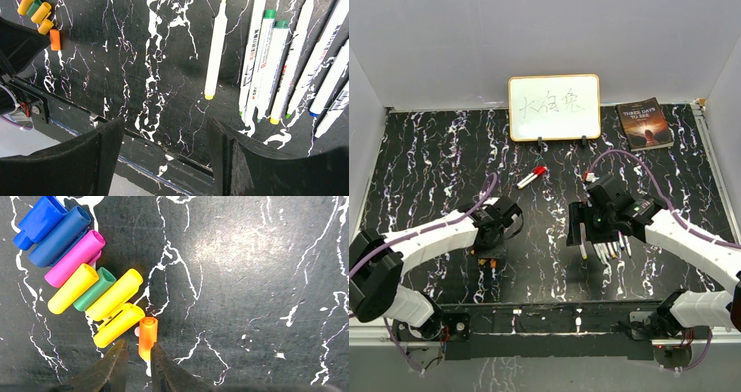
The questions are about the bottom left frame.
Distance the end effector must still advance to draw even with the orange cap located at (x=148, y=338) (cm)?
I'd say 0.8 cm.
